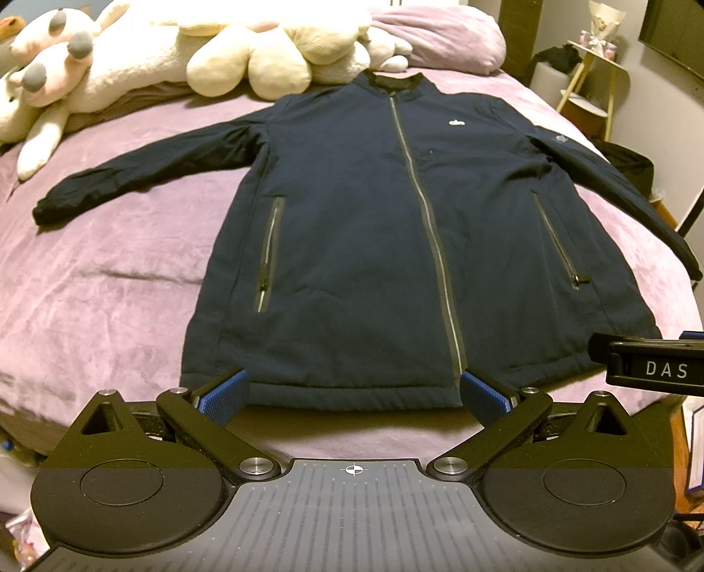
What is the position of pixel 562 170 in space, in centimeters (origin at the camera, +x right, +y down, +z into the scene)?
(35.6, -20.3, 44.9)

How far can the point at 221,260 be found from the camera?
31.9 centimetres

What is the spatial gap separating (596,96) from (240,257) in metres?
2.63

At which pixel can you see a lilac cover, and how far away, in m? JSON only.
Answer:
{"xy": [110, 273], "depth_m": 0.334}

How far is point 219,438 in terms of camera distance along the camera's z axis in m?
0.07

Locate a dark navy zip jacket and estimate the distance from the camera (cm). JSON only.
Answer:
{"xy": [361, 229], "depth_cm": 35.4}

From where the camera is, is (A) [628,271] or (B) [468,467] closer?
(B) [468,467]

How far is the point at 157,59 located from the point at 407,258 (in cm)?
88.3

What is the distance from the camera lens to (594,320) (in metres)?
0.29

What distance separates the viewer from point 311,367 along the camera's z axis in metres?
0.26

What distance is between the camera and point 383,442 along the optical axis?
24.6 centimetres

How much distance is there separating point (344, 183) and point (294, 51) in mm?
489

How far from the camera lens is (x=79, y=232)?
0.37 metres

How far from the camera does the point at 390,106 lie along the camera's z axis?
23.04 inches

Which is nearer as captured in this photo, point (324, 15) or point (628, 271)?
point (628, 271)

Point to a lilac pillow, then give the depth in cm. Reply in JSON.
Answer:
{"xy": [440, 34], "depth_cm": 77.9}

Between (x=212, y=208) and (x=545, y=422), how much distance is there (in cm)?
43.6

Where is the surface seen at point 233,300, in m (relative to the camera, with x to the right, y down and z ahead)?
(-0.110, 0.009, 0.292)

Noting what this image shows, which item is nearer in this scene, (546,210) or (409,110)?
(546,210)

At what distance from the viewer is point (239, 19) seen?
23.34 inches
